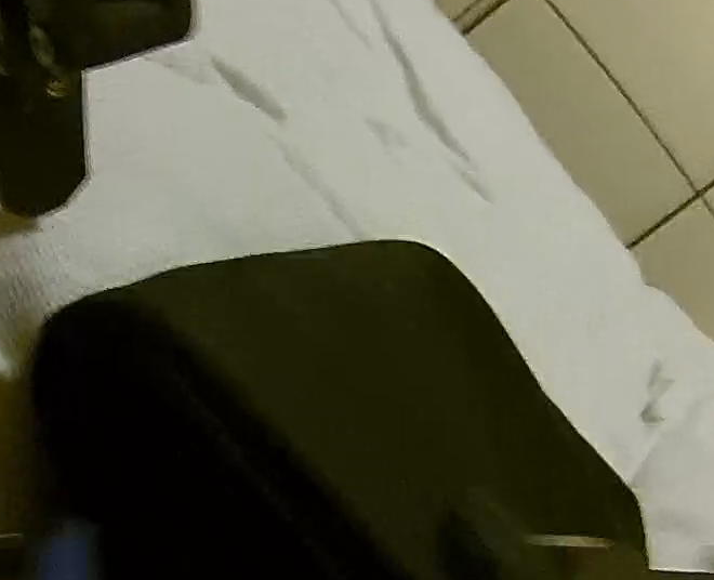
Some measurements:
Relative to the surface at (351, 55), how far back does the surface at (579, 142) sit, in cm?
166.7 centimetres.

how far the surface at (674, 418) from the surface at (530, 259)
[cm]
16.9 centimetres.

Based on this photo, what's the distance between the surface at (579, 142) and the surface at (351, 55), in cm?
180.1 centimetres.

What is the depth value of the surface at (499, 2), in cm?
218.7 centimetres.

